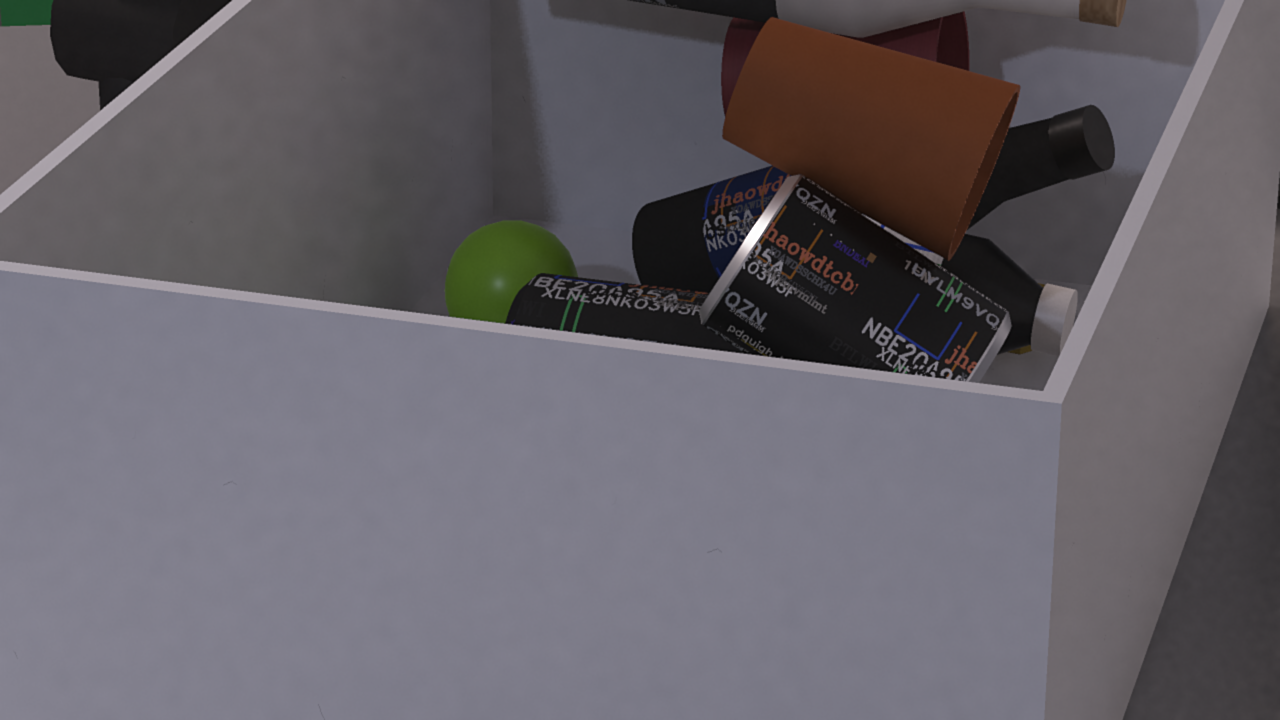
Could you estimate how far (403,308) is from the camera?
1.79 m

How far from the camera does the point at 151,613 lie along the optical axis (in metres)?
1.33

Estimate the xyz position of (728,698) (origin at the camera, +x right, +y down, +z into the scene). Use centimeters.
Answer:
(3.0, 11.5, 127.8)

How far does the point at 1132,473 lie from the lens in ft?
4.56

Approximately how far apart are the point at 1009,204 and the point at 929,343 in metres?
0.33

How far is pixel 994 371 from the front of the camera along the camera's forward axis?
173.6 cm

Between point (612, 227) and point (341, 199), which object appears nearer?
point (341, 199)

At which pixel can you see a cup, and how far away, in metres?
[873, 127], 1.519 metres

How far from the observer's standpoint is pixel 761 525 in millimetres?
1247

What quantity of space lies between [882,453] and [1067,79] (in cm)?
60.0

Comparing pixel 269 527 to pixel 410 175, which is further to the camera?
pixel 410 175

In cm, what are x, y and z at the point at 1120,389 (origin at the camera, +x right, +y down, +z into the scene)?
(17.0, 1.0, 133.0)

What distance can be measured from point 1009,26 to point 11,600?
642mm

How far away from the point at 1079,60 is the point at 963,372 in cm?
32.5

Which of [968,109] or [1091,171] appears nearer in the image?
[968,109]

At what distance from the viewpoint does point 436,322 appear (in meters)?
1.25

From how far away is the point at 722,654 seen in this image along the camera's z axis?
1272 millimetres

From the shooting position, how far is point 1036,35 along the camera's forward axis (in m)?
1.78
